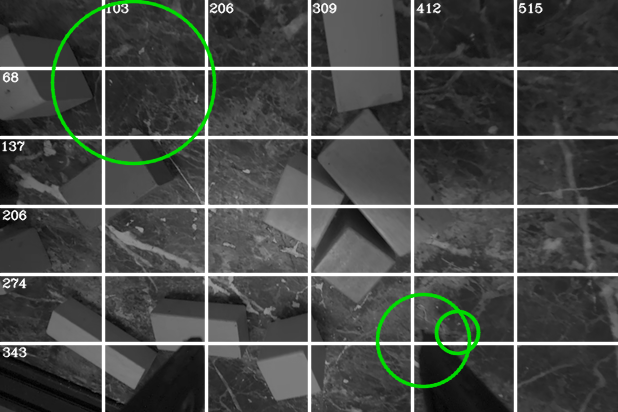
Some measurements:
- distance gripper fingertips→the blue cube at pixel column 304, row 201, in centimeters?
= 6
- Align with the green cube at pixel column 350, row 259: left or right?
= right
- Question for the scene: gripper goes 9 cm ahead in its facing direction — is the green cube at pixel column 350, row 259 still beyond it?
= Nope.
